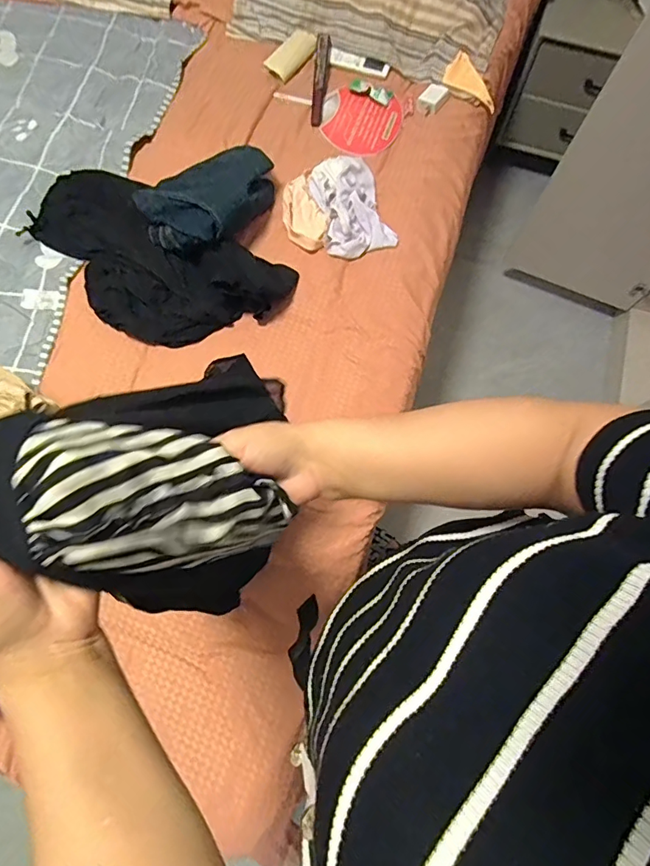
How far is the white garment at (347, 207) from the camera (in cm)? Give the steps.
Opposite edges: (333, 157), (364, 256)
Actual size ≈ 22.5 cm
Apparent size = sqrt((364 - 333)^2 + (256 - 157)^2) = 104 px
Focal length ≈ 470 px
Depth = focal length * actual size / apparent size = 470 * 22.5 / 104 = 101.7 cm
